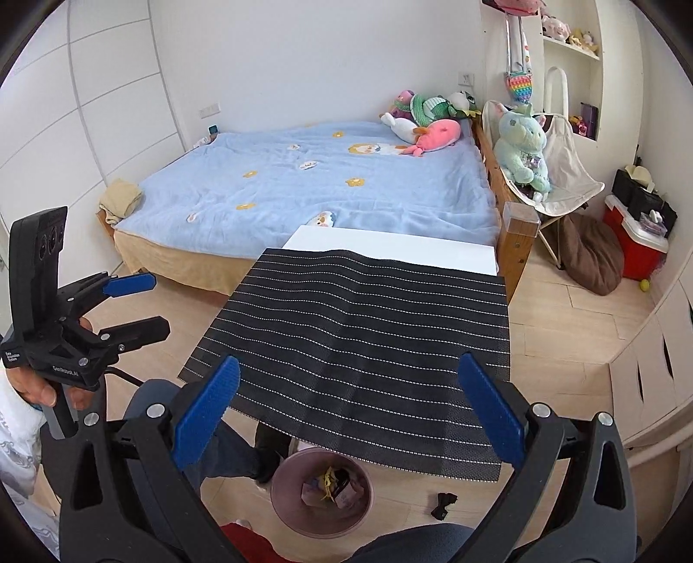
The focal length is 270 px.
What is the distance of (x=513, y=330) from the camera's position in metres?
0.813

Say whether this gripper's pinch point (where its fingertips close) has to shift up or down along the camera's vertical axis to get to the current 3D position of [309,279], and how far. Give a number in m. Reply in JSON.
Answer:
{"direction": "up", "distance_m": 0.037}

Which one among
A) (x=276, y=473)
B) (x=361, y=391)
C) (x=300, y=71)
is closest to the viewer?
(x=361, y=391)

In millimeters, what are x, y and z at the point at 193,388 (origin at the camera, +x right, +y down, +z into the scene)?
(-54, 38, 78)

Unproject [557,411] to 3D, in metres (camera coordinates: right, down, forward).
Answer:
(0.664, 0.414, 0.565)

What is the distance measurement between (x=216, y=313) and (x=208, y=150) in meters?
1.201

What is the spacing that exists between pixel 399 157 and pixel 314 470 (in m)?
1.121

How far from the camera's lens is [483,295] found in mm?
354

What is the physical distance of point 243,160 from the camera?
50.77 inches

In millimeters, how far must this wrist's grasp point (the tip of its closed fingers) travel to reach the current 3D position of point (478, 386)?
65

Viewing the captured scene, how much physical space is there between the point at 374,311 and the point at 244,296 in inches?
8.64

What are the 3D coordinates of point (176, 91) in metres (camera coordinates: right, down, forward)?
(-1.483, -1.654, 1.531)

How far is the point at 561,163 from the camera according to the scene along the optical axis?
34.65 inches

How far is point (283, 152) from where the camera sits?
1.262 metres

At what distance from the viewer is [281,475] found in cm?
44.8

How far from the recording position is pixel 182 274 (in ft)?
3.218

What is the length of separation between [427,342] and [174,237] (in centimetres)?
92.7

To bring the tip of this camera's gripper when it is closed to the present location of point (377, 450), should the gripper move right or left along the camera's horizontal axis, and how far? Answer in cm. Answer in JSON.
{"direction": "right", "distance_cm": 3.1}

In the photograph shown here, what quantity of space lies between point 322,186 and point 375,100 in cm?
88.5

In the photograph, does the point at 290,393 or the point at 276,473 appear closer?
the point at 290,393

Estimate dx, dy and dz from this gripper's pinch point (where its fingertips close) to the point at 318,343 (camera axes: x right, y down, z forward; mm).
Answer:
(-37, 44, 205)

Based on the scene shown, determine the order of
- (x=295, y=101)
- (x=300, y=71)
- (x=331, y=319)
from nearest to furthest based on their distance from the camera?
(x=331, y=319)
(x=300, y=71)
(x=295, y=101)

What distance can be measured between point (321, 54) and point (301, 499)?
6.592ft

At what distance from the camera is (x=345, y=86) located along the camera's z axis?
1280 mm

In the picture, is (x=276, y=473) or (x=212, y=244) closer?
(x=276, y=473)

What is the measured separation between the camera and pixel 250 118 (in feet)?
5.272

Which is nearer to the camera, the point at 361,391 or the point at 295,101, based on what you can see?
the point at 361,391
